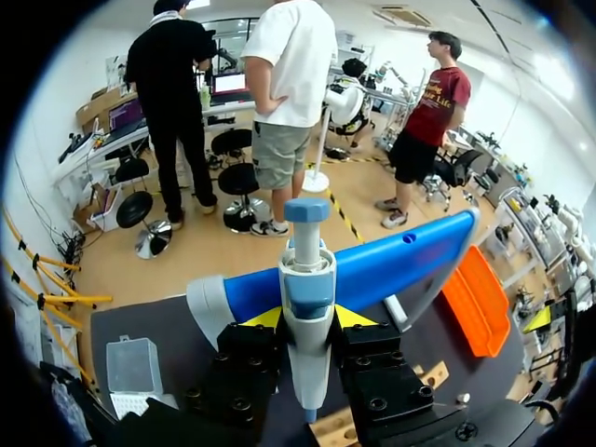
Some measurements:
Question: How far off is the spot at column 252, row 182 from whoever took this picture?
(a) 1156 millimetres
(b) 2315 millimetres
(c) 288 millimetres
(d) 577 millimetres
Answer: (a)

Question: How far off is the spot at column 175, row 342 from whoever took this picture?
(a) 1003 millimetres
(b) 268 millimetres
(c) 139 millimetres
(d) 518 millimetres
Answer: (b)

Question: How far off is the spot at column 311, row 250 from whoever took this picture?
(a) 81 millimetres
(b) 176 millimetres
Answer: (a)

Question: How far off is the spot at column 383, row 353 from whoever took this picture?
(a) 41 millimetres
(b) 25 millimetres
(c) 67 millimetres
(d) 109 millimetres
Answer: (c)

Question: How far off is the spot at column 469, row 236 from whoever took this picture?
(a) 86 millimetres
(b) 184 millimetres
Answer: (b)

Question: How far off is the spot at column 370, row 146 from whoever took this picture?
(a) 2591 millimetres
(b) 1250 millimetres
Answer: (a)

